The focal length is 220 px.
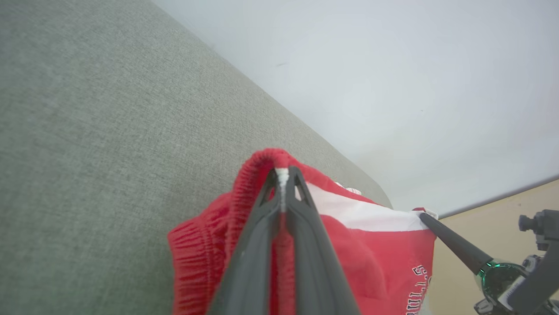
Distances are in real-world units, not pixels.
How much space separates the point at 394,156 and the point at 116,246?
0.782m

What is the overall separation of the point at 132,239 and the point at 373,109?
601 mm

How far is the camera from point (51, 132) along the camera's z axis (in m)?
0.101

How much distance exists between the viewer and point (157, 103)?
15.8 cm

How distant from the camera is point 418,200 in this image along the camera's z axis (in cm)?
95.5

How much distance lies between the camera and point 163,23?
22.3 centimetres

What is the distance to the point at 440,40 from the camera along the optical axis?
0.456 metres

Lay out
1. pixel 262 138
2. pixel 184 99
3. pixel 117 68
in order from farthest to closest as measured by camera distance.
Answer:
pixel 262 138, pixel 184 99, pixel 117 68

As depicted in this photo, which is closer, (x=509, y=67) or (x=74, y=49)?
(x=74, y=49)

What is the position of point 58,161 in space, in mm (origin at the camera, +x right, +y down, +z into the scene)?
(-106, 2, 98)

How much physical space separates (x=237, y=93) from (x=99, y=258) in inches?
8.41

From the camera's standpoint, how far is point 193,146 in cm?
16.4

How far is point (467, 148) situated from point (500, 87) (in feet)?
0.807

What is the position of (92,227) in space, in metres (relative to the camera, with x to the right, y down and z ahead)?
(-0.088, 0.033, 0.096)

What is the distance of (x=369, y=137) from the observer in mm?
651

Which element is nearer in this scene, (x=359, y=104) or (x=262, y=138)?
(x=262, y=138)

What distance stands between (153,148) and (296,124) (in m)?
0.257

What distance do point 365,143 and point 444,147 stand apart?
0.287 meters

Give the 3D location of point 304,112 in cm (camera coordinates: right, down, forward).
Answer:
(6.7, -11.9, 57.0)

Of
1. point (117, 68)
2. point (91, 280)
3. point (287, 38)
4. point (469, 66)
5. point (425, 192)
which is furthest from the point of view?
point (425, 192)

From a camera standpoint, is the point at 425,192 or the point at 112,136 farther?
the point at 425,192

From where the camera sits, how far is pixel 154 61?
179 millimetres

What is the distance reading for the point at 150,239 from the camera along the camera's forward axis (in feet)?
0.367
